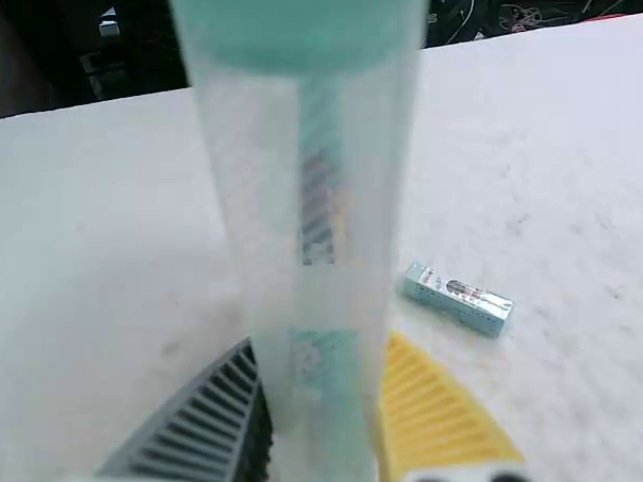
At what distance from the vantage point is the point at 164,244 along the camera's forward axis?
32.5cm

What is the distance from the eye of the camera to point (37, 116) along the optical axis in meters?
0.435

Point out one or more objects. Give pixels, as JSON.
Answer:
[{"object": "smooth pouch", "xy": [307, 197]}]

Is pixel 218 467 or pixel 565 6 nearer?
pixel 218 467

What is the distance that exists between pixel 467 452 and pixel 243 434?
4.9 cm

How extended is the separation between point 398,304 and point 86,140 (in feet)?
0.980

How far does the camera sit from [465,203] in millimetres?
342

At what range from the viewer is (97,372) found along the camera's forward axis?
0.263 metres

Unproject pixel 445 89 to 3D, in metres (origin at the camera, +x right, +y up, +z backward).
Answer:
(0.115, 0.140, -0.444)

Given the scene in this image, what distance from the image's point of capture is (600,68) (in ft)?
1.515

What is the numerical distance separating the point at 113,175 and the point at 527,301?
31.1 cm

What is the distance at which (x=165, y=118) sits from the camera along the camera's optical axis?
1.406ft

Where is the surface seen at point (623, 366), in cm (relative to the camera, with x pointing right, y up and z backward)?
(16.0, -6.6, -25.3)

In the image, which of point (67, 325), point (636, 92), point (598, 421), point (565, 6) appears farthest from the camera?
point (565, 6)

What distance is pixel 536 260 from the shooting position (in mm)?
305

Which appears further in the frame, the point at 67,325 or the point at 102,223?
the point at 102,223

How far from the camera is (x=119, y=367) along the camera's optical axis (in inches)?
10.41

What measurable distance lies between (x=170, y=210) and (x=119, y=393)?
13.9cm
